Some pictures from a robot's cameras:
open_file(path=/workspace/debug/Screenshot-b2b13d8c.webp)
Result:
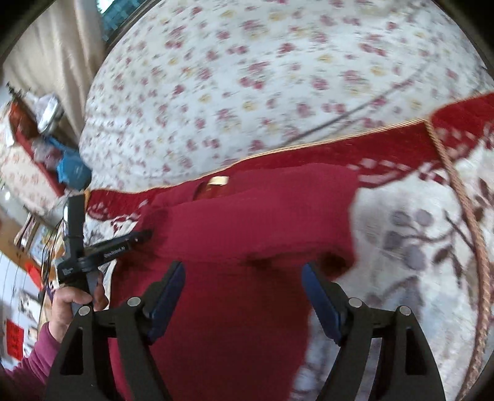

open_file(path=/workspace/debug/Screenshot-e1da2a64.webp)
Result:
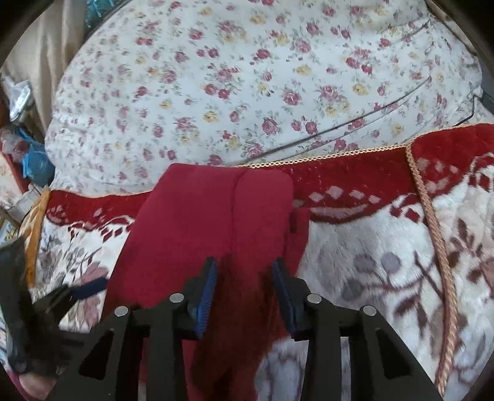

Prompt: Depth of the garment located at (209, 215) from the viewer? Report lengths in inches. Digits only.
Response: 6.3

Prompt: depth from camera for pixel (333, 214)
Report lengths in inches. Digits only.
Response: 8.5

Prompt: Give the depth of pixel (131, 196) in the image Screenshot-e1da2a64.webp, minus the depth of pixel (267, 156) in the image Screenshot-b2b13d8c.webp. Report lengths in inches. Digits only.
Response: 2.3

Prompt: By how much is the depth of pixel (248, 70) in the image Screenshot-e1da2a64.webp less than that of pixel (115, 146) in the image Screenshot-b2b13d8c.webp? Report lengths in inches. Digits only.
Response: 11.2

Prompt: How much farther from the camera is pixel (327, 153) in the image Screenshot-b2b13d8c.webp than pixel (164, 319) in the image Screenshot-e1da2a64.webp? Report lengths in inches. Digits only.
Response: 9.1

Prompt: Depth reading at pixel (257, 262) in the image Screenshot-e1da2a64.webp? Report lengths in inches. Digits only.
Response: 5.2

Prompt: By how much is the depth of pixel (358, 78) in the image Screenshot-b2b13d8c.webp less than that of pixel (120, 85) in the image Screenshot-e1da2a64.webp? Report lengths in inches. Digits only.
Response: 3.2

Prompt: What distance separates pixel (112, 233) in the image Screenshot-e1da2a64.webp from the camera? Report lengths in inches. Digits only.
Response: 12.5

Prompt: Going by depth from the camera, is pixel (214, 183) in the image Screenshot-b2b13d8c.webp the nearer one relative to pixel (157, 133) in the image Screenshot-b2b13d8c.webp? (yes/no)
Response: yes

